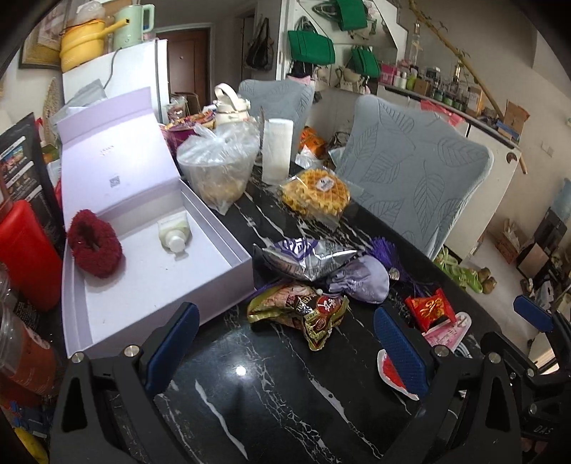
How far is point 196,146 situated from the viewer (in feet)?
1.072

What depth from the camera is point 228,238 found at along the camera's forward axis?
247 mm

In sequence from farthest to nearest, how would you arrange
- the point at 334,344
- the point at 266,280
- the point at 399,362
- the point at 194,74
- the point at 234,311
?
the point at 194,74 → the point at 266,280 → the point at 234,311 → the point at 334,344 → the point at 399,362

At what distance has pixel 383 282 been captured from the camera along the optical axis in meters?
0.241

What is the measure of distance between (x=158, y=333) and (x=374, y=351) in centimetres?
21.2

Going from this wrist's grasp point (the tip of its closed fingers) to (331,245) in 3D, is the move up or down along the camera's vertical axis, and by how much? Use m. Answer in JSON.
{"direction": "up", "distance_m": 0.031}

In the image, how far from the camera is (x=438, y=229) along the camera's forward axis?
46.2 centimetres

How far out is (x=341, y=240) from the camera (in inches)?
12.83

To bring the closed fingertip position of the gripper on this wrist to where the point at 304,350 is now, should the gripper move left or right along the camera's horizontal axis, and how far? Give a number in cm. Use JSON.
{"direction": "right", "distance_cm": 2.1}

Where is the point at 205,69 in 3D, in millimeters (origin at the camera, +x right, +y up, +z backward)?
(-1355, 2958, -2729)

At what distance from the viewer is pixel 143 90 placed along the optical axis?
307 mm

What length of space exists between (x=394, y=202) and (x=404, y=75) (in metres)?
1.407

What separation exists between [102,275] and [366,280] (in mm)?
343

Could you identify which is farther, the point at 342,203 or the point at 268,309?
the point at 342,203

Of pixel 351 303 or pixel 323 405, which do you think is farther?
pixel 351 303

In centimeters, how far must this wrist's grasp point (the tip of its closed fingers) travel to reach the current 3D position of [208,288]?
9.5

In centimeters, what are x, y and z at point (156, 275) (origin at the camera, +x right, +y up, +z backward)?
(-16.9, -4.4, -25.1)

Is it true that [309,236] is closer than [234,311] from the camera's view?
No

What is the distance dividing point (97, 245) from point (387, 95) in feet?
6.109

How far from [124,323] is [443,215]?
0.664 meters

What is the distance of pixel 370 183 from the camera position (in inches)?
23.42

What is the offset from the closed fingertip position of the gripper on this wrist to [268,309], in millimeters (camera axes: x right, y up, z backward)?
(-15, -30, -73)

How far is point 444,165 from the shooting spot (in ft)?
1.404

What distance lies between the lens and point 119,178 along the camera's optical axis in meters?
0.280

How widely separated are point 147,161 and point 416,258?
483 mm

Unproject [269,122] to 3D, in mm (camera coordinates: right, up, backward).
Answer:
(-27, 215, -354)

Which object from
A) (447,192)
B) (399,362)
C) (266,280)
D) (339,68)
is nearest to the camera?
(399,362)
